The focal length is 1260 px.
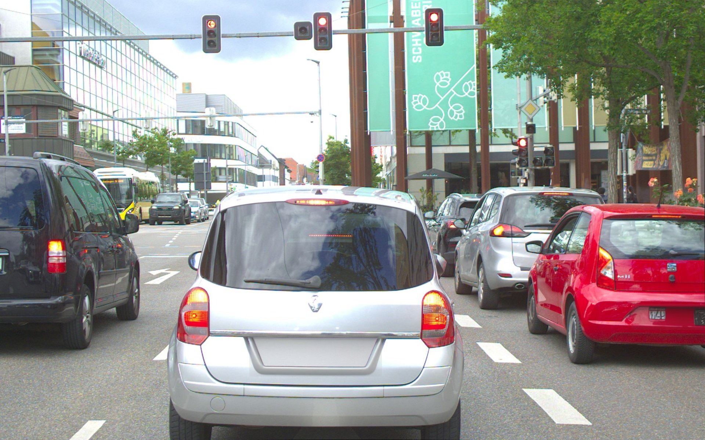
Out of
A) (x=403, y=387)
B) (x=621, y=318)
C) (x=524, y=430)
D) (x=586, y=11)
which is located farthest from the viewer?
(x=586, y=11)

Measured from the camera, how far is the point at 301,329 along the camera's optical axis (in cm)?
669

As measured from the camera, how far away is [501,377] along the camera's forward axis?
10498 millimetres

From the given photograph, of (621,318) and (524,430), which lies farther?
(621,318)

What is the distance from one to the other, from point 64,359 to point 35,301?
0.75 meters

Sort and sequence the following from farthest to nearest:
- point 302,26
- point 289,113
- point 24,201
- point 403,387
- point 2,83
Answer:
point 2,83
point 289,113
point 302,26
point 24,201
point 403,387

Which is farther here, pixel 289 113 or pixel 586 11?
pixel 289 113

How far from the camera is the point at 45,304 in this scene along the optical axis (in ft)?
36.0

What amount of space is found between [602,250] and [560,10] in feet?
51.0

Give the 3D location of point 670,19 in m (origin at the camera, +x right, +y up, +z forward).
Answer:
(5.36, 3.25, 21.01)

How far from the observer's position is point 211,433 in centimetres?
716

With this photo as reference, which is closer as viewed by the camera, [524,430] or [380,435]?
[380,435]

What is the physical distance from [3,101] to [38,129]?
251 cm

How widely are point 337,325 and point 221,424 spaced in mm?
813

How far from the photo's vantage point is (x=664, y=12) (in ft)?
70.0

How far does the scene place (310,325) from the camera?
22.6ft

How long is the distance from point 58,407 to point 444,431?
3.50 m

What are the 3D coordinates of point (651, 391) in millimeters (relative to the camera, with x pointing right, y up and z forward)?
(2433, -1408, 10142)

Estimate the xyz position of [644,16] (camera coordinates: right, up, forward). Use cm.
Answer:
(504, 339, 2157)

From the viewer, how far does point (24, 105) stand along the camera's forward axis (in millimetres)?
72012

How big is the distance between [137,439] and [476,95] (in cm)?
5806

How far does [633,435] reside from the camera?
8.23 m

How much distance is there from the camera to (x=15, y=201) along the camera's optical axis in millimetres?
13121
